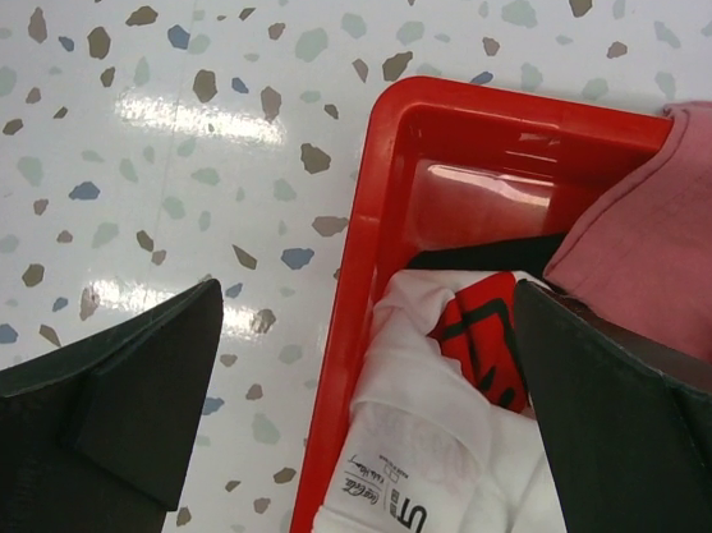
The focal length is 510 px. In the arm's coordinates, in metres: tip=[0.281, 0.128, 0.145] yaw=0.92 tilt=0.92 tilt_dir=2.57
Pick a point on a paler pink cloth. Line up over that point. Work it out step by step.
Paler pink cloth: at (665, 257)
Spot straight below the gripper: (390, 277)
Offset right in the image ≈ 0.128 m
Offset up in the image ≈ 0.011 m
Image right, in the arm's axes = (cos(yaw), sin(yaw)) = (cos(0.92), sin(0.92)) = (0.606, 0.796)
Image up, in the arm's axes = (-sin(yaw), cos(yaw)) = (-0.796, 0.606)
Move = offset right × image right + offset up × image up = 0.128 × (0.606, 0.796) + 0.011 × (-0.796, 0.606) = (0.069, 0.109) m
New position = tip + move = (0.281, 0.128) + (0.069, 0.109) = (0.350, 0.237) m
Distance to move = √(0.069² + 0.109²) = 0.129 m
Lined up before the move (within 0.02 m)? 0.129 ≥ 0.02, so no
